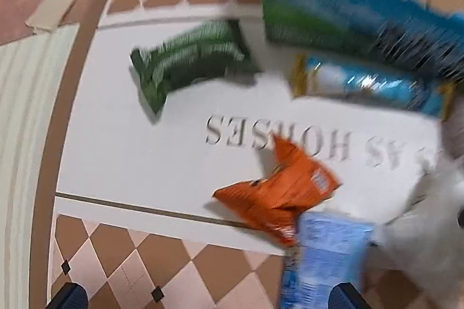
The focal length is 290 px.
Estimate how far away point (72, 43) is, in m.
0.323
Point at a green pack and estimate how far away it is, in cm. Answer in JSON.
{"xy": [191, 58], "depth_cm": 25.1}
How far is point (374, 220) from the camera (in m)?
0.232
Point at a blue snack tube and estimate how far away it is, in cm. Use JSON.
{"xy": [362, 84], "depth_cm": 22.9}
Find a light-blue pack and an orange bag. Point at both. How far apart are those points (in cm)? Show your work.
Light-blue pack: at (324, 265), depth ~ 21.9 cm
Orange bag: at (277, 189), depth ~ 22.7 cm
Gap in the image plane ~ 7.3 cm
Depth gap = 22.7 - 21.9 = 0.8 cm
Distance = sqrt(gap in the image plane**2 + depth gap**2) = sqrt(7.3**2 + 0.8**2) = 7.3 cm
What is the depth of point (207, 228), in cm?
26.4
